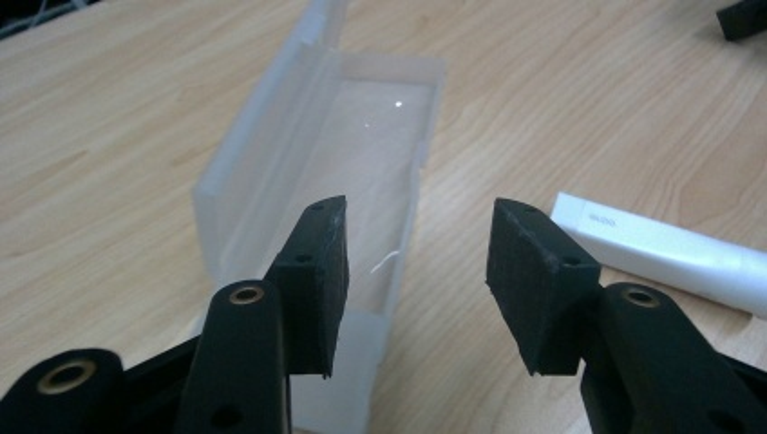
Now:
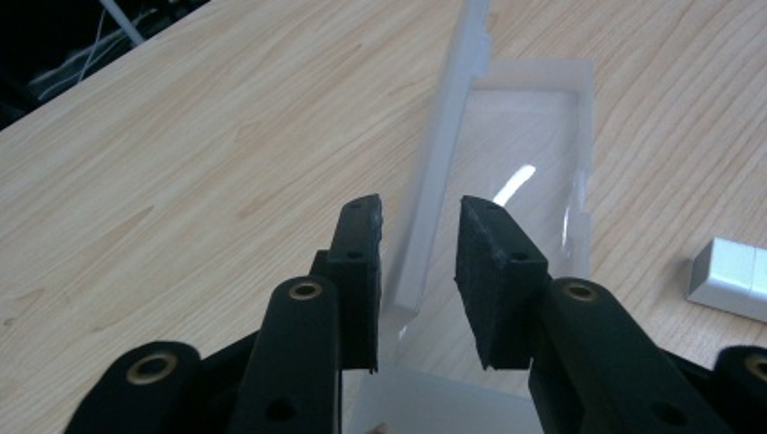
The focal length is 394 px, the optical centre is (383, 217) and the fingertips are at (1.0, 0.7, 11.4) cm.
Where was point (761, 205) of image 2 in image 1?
[604, 178]
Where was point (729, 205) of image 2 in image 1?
[583, 177]
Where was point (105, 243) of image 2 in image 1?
[34, 179]
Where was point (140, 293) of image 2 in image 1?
[66, 224]
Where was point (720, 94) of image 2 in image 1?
[590, 97]
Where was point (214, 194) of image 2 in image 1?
[150, 144]
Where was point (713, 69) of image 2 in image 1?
[588, 78]
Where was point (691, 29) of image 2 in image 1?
[578, 47]
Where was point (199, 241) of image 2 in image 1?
[132, 182]
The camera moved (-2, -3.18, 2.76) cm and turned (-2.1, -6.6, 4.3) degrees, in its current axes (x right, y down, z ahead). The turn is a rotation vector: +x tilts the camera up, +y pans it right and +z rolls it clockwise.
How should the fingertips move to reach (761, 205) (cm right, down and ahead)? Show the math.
Same point in image 1: (604, 178)
Lens distortion: small
Without the rotation = (604, 178) rotated by (2.1, 6.6, -4.3) degrees = (665, 140)
Parallax in x = 665 - 761 = -96 px
Pixels from centre = 665 - 383 = 282 px
Depth = (focal length · move right - pixels from centre · move ahead) / parallax = (394 · (-2) - 282 · 2.76) / (-96) = (-788 - 778.32) / (-96) = -1566.32 / (-96) = 16.3 cm
Right of the camera ≈ 15.8 cm
Down from the camera ≈ -0.5 cm
From the fingertips = (right, down, depth) - fingertips = (15.8, -0.5, 16.3) - (1.0, 0.7, 11.4) = (14.8, -1.2, 4.9) cm
Is that point where the fingertips would close? no
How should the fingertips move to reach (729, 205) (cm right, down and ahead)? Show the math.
Same point in image 1: (583, 177)
Lens distortion: small
Without the rotation = (583, 177) rotated by (2.1, 6.6, -4.3) degrees = (641, 141)
Parallax in x = 641 - 729 = -88 px
Pixels from centre = 641 - 383 = 258 px
Depth = (focal length · move right - pixels from centre · move ahead) / parallax = (394 · (-2) - 258 · 2.76) / (-88) = (-788 - 712.08) / (-88) = -1500.08 / (-88) = 17.0 cm
Right of the camera ≈ 15.1 cm
Down from the camera ≈ -0.5 cm
From the fingertips = (right, down, depth) - fingertips = (15.1, -0.5, 17.0) - (1.0, 0.7, 11.4) = (14.1, -1.2, 5.6) cm
Is that point where the fingertips would close? no
